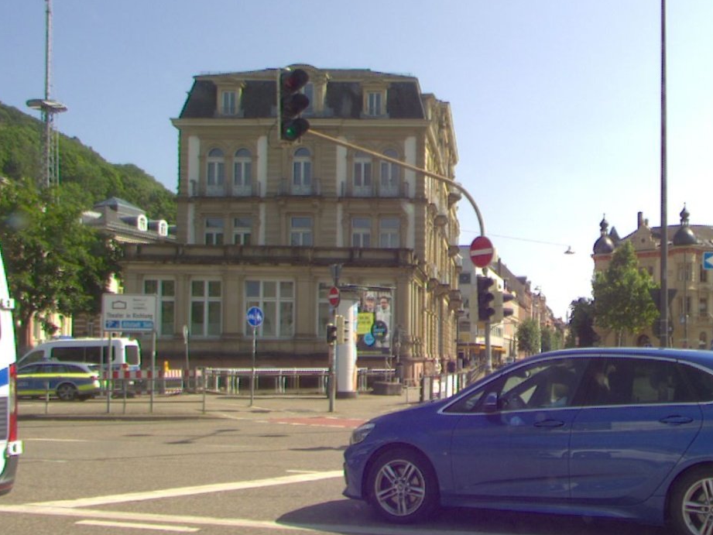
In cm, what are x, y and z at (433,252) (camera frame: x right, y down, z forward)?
(524, -100, 5125)

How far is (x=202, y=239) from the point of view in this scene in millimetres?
48917

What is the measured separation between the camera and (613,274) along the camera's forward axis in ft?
249

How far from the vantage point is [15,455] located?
19.2 feet

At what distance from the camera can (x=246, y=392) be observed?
3164 centimetres

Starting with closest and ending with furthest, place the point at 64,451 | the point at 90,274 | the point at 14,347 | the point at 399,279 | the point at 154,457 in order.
the point at 14,347, the point at 154,457, the point at 64,451, the point at 399,279, the point at 90,274

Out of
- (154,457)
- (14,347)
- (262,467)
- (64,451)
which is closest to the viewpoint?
(14,347)

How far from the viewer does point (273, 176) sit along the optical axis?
48.5 meters

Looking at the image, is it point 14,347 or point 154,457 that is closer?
point 14,347

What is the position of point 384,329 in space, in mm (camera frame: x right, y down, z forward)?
(1260, 2622, 33454)

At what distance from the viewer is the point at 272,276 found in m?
41.5

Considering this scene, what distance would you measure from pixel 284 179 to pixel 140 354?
16326 millimetres

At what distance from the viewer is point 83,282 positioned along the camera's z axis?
1751 inches

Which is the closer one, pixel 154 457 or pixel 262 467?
pixel 262 467

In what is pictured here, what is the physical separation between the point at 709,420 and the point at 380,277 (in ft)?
118

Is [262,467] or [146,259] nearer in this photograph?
[262,467]

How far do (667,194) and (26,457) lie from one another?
17.6 m

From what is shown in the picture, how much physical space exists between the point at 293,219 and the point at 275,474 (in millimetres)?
38740

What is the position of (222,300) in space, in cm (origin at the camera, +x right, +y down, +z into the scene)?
(-683, 173, 4174)

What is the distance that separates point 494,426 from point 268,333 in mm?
35546

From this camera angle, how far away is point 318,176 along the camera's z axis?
47.9 meters

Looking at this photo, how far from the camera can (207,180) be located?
162 feet

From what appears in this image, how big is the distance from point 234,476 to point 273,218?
3888 centimetres
